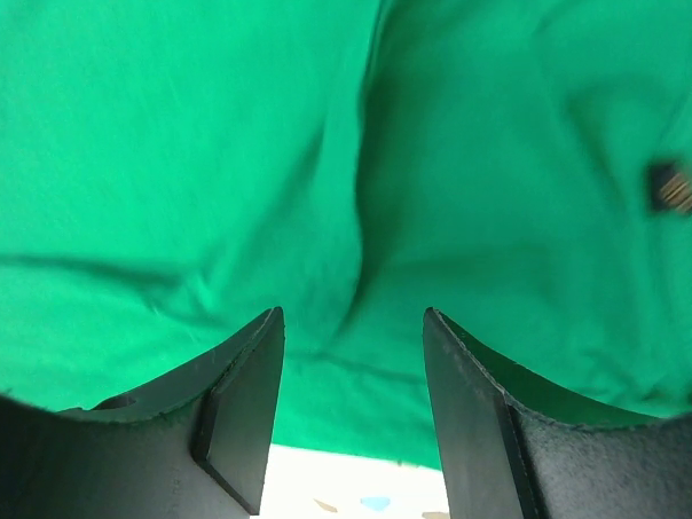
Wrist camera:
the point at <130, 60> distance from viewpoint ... 18 cm
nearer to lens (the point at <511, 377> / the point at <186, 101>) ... the point at <511, 377>
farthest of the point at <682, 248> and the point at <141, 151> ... the point at <141, 151>
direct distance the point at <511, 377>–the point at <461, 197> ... 8 cm
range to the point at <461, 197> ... 16 cm
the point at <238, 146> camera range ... 18 cm
